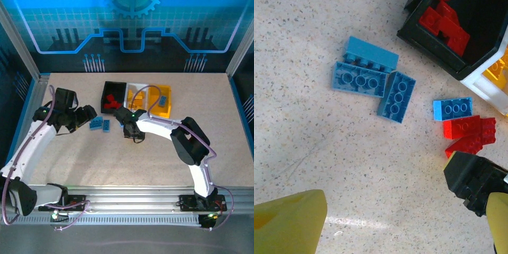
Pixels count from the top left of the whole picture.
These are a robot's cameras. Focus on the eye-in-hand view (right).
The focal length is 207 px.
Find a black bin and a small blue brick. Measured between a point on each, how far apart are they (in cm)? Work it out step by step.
Black bin: at (468, 30), depth ≈ 32.9 cm
Small blue brick: at (452, 108), depth ≈ 32.1 cm
Gap across the image ≈ 12.9 cm
Depth gap = 32.9 − 32.1 = 0.8 cm
Straight-line distance = √(gap across the image² + depth gap²) = √(12.9² + 0.8²) = 12.9 cm
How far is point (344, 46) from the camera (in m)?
0.259
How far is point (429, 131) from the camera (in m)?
0.332
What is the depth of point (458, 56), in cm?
28.7
